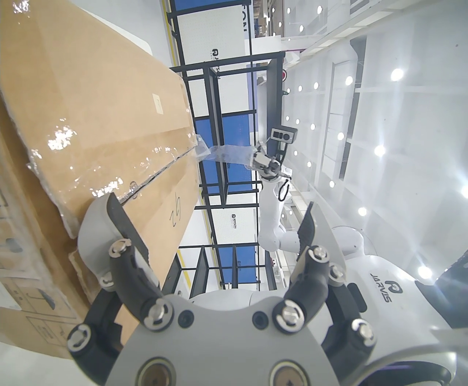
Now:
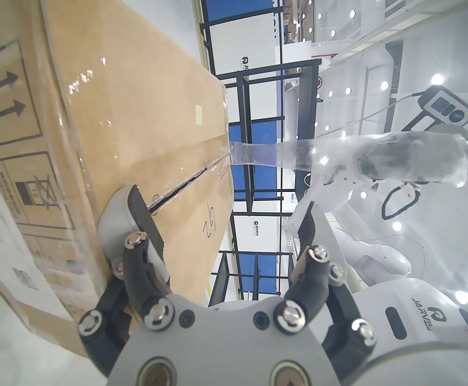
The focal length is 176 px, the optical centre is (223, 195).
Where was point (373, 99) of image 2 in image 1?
[338, 93]
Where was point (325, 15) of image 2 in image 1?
[294, 10]
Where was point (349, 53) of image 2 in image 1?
[316, 48]
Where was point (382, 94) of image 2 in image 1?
[347, 89]
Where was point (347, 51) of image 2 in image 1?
[315, 46]
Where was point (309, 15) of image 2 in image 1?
[279, 9]
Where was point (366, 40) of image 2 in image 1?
[332, 35]
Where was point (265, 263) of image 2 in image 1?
[244, 254]
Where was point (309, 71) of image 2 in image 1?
[274, 64]
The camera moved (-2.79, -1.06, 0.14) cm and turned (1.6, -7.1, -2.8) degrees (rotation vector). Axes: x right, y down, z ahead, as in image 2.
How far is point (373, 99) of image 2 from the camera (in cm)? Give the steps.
Same point in image 1: (338, 93)
Lens distortion: too large to triangulate
Depth ≈ 407.1 cm
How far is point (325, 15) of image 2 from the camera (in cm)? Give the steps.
Same point in image 1: (294, 10)
Lens distortion: too large to triangulate
Depth ≈ 367.0 cm
